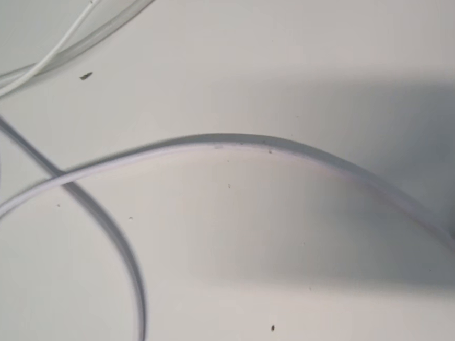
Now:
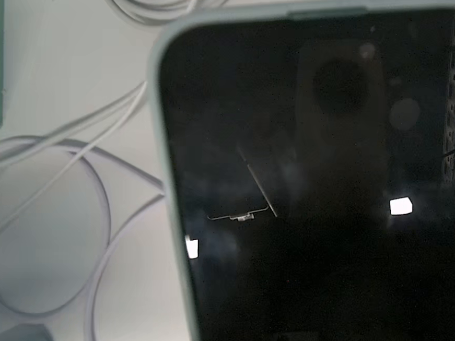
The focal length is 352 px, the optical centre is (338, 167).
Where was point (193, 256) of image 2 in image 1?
moved
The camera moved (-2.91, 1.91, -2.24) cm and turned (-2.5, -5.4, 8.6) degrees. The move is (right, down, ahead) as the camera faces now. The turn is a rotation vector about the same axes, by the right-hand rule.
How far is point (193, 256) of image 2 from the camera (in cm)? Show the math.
Match in image 1: it moved, so can't triangulate
Depth by eye ~ 7.4 cm
